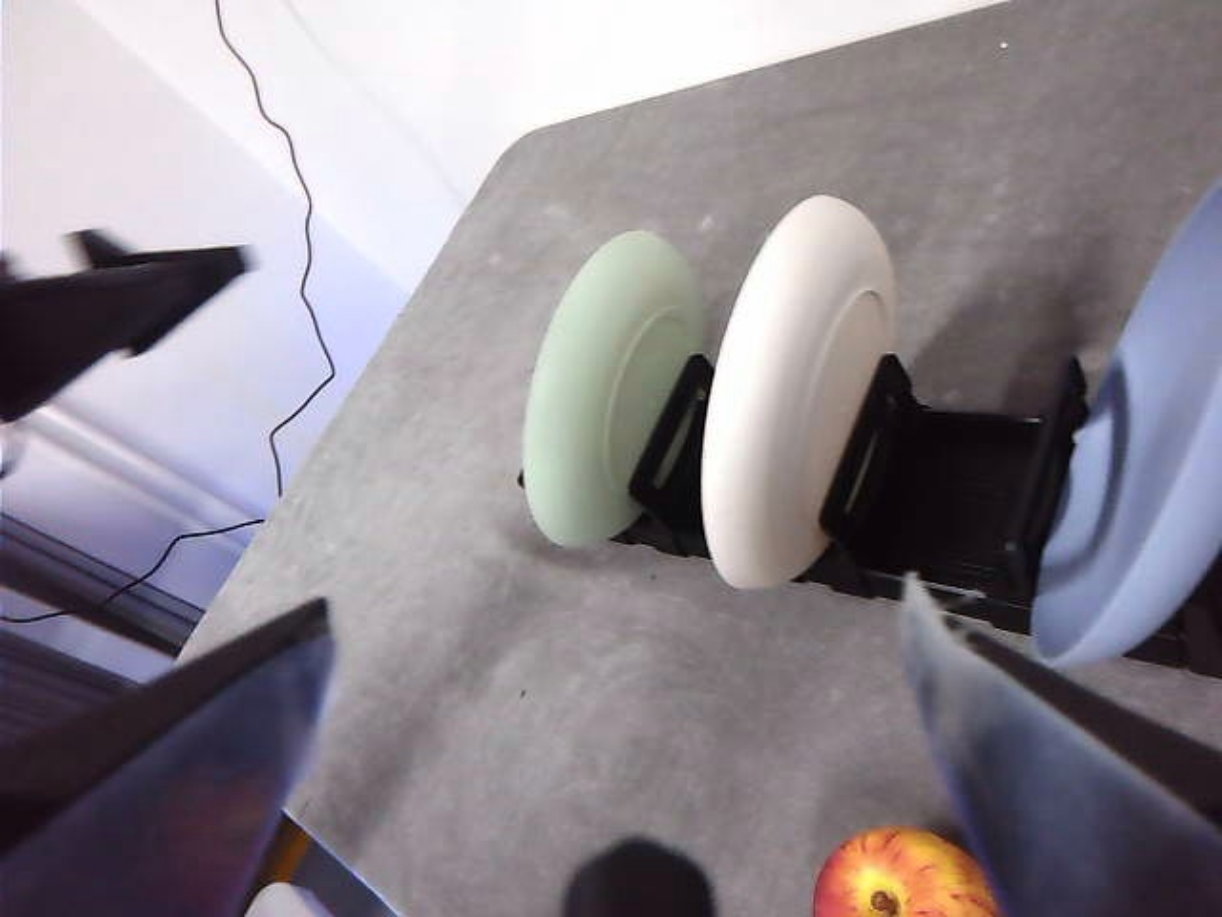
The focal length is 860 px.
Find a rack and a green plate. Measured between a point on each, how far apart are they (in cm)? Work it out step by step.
Rack: at (953, 497), depth: about 48.0 cm
Green plate: at (611, 384), depth: about 47.3 cm
Offset in the image plane: about 20.0 cm
Depth offset = 48.0 - 47.3 = 0.7 cm
Straight-line distance = sqrt(offset in the image plane^2 + depth offset^2) = sqrt(20.0^2 + 0.7^2) = 20.0 cm
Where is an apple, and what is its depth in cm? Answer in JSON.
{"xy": [900, 875], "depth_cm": 34.6}
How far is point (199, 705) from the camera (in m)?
0.093
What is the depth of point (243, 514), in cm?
149.9
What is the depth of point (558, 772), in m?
0.536
